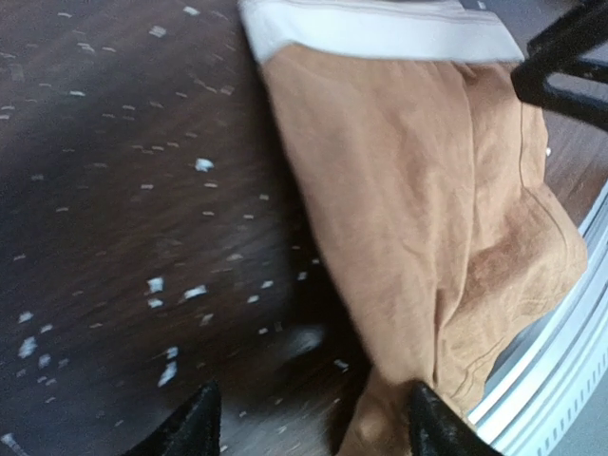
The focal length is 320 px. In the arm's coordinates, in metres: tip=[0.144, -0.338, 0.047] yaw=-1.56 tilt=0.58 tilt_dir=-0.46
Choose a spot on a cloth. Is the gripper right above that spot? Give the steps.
Cloth: at (414, 147)
Where the gripper would land: (293, 368)
Gap right in the image ≈ 0.046 m
Gap up in the image ≈ 0.091 m
Image right, in the arm's axes = (cos(yaw), sin(yaw)) = (cos(-1.56), sin(-1.56)) = (0.011, -1.000)
Image up, in the arm's axes = (-sin(yaw), cos(yaw)) = (1.000, 0.011)
Move = gap right · image right + gap up · image up = 0.046 · (0.011, -1.000) + 0.091 · (1.000, 0.011) = (0.092, -0.045) m
Goal = tip + move = (0.144, -0.338) + (0.092, -0.045) = (0.236, -0.383) m
Length of the move = √(0.092² + (-0.045)²) = 0.102 m
Lined up (within 0.02 m)? 0.102 ≥ 0.02, so no
